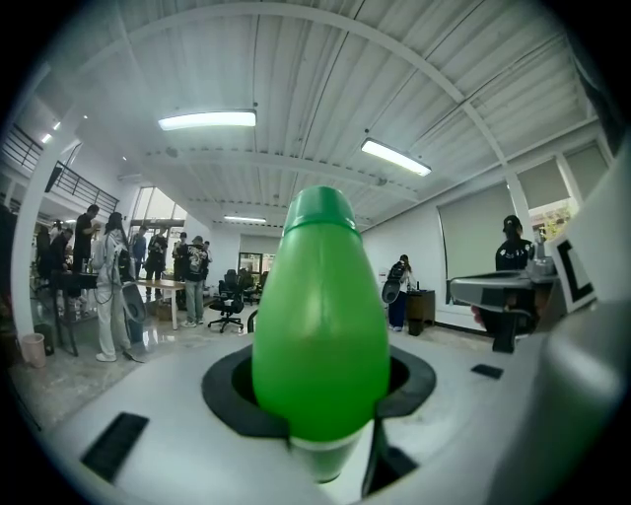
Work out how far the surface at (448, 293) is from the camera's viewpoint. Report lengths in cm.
The camera is 250.8 cm from the surface at (448, 293).
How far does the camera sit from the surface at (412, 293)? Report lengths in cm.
Roughly 269.0 cm.
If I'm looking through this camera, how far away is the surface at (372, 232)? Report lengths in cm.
Roughly 499.5 cm from the viewpoint.
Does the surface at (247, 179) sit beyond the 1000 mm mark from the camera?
Yes
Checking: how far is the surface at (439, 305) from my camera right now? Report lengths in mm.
The surface at (439, 305) sits about 2641 mm away.
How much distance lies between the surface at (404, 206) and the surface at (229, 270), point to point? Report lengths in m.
Best guess: 5.597 m.
